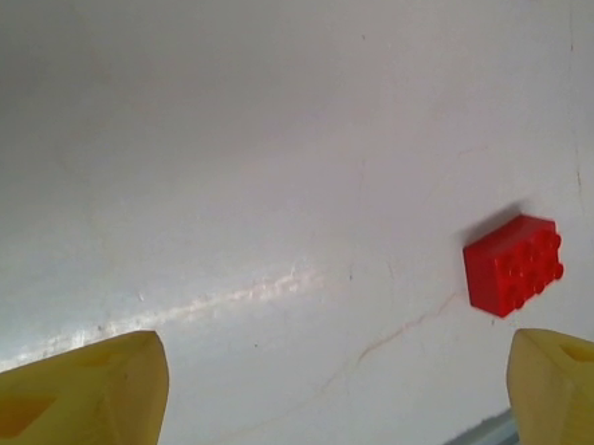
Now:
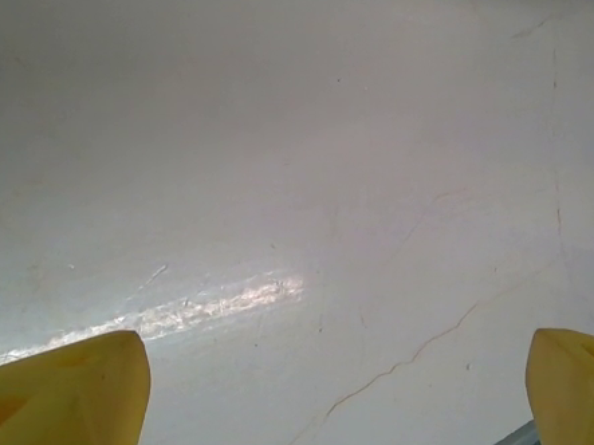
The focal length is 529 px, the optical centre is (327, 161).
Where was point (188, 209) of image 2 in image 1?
[225, 154]
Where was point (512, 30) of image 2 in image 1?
out of view
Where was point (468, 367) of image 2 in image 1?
[493, 323]
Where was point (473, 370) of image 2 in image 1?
[498, 326]
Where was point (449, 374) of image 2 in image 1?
[475, 329]
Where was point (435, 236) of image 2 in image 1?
[458, 192]
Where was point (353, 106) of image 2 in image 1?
[377, 61]
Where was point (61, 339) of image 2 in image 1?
[111, 272]
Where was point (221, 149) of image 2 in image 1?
[255, 98]
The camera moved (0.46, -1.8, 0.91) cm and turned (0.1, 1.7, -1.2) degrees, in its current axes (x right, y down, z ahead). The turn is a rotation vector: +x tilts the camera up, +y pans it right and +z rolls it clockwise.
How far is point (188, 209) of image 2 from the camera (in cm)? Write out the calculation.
Match in image 1: (225, 154)
Lens distortion: small
Without the rotation = (225, 154) rotated by (-0.1, -1.7, 1.2) degrees = (209, 153)
Parallax in y = 153 - 209 = -56 px
Pixels from centre = 153 - 161 = -8 px
Depth = (focal length * move down - pixels from centre * move ahead) / parallax = (529 * (-1.8) - (-8) * 0.91) / (-56) = (-952.2 - (-7.28)) / (-56) = -944.92 / (-56) = 16.9 cm
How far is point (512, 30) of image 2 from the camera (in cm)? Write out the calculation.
Match in image 1: out of view, so can't triangulate
Depth ≈ 25.4 cm
